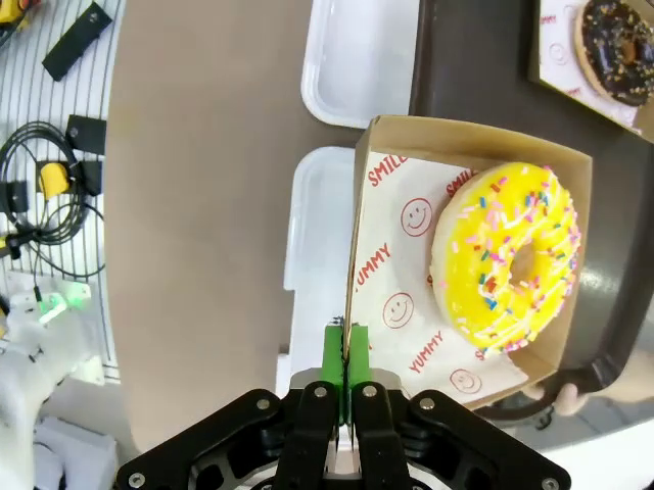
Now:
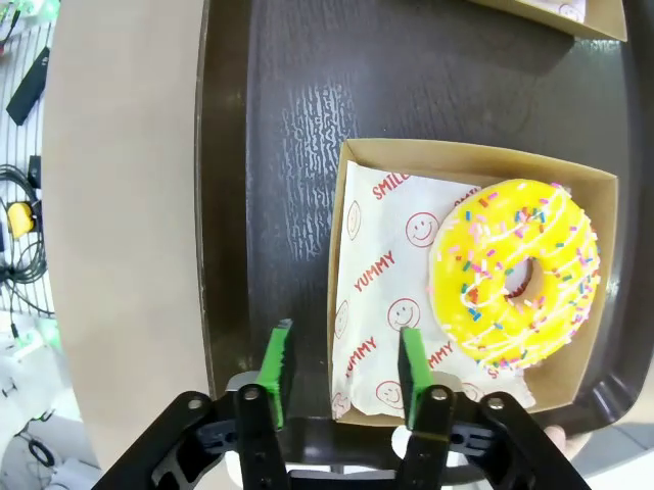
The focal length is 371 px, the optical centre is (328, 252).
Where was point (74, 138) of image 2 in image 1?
[149, 109]
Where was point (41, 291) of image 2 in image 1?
[68, 253]
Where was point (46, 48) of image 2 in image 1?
[95, 5]
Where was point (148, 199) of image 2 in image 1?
[230, 179]
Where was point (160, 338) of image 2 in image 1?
[224, 308]
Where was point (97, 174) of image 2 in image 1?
[175, 148]
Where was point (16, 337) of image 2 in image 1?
[39, 300]
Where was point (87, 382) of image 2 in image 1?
[134, 348]
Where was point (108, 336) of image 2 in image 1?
[168, 305]
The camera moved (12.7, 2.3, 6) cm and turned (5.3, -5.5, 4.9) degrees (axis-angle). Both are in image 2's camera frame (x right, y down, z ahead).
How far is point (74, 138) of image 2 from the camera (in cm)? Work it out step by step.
In image 1: (149, 109)
Lens distortion: too large to triangulate
Depth by eye ~ 37.8 cm
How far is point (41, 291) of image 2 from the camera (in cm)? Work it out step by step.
In image 1: (68, 253)
Lens distortion: too large to triangulate
Depth by eye ~ 56.4 cm
